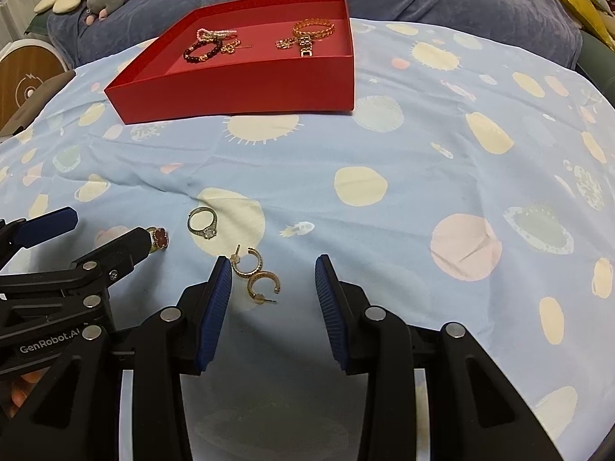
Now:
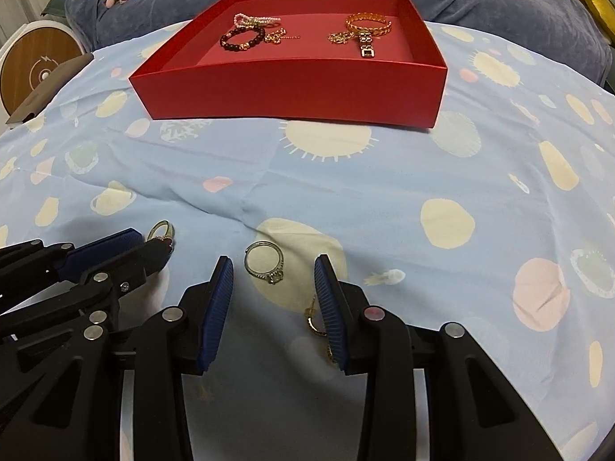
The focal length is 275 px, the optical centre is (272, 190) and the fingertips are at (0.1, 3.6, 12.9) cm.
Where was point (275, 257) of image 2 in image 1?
[210, 218]
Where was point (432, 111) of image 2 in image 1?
[348, 94]
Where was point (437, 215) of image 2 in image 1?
[350, 179]
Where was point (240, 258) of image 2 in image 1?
[184, 221]
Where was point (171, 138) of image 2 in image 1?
[139, 138]
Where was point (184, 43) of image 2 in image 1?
[153, 57]
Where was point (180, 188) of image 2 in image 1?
[143, 174]
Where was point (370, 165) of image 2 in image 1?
[295, 144]
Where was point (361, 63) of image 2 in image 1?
[295, 62]
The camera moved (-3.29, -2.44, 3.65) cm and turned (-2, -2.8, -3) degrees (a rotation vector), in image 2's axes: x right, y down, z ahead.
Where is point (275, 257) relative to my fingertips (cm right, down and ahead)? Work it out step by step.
In image 1: (210, 218)
Lens distortion: small
Without the rotation = (210, 218) rotated by (2, 2.8, 3) degrees = (223, 205)
Parallax in x = 223 - 275 = -52 px
Pixels from centre = 223 - 272 = -49 px
Depth = (focal length × move right - pixels from centre × move ahead) / parallax = (275 × (-3.29) - (-49) × 3.65) / (-52) = (-904.75 - (-178.85)) / (-52) = -725.9 / (-52) = 14.0 cm
Right of the camera = (x - centre x) × depth / focal length = (275 - 272) × 14.0 / 275 = 0.2 cm
Down from the camera = (y - centre y) × depth / focal length = (257 - 190) × 14.0 / 275 = 3.4 cm
Offset = (right, down, depth) - fingertips = (0.2, 3.4, 14.0) - (0.1, 3.6, 12.9) = (0.1, -0.2, 1.1) cm
Would the fingertips close on that exact spot? maybe
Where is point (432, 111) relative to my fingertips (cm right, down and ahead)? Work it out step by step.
In image 1: (348, 94)
Lens distortion: too large to triangulate
Depth ≈ 15.2 cm
Right of the camera ≈ 10.5 cm
Down from the camera ≈ -5.2 cm
Offset = (right, down, depth) - fingertips = (10.5, -5.2, 15.2) - (0.1, 3.6, 12.9) = (10.4, -8.8, 2.3) cm
Would the fingertips close on that exact spot? no
